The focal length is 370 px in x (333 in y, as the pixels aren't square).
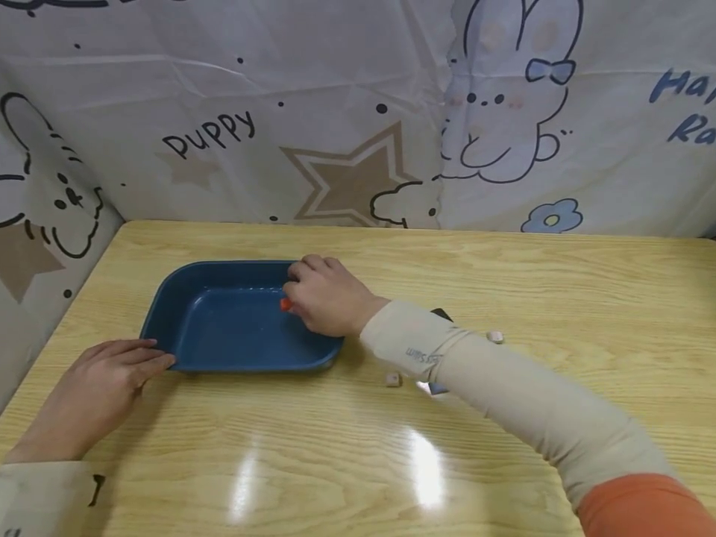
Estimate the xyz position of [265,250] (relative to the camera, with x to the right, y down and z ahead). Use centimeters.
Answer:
(-15.1, -3.2, 60.9)

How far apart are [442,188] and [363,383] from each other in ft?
1.08

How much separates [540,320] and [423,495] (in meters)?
0.29

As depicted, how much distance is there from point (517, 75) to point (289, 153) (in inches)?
11.79

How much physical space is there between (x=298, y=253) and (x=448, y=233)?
25.2 centimetres

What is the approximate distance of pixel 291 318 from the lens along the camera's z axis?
1.677 ft

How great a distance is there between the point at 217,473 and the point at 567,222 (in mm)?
625

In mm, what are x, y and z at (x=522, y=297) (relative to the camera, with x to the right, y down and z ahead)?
(242, 48, 534)

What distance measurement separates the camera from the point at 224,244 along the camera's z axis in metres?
0.62

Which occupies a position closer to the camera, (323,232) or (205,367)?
(205,367)

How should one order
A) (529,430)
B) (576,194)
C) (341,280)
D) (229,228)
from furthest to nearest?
(229,228) > (576,194) > (341,280) > (529,430)

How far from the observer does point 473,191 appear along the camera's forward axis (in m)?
0.56

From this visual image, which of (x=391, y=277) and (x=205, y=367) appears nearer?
(x=205, y=367)

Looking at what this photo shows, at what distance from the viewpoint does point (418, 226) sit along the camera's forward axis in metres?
0.61

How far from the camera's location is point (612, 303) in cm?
52.4

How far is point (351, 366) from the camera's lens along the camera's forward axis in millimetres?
479

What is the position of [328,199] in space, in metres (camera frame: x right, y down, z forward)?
(-0.045, -0.118, 0.573)

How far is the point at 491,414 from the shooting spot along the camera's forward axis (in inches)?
11.49

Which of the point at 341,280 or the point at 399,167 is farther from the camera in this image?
the point at 399,167

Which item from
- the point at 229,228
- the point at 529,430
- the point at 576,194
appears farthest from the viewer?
the point at 229,228

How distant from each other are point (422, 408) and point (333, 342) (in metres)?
0.14

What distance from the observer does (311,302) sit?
0.38 metres

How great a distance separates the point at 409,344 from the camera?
1.058 feet
